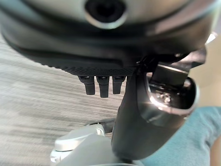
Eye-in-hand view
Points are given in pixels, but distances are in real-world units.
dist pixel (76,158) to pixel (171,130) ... 12.2 centimeters
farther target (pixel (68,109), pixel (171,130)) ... Pixel (68,109)
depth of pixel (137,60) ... 6.6 centimeters
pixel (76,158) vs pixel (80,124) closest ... Pixel (76,158)
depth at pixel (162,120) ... 6.4 centimeters
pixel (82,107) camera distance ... 57.5 centimeters
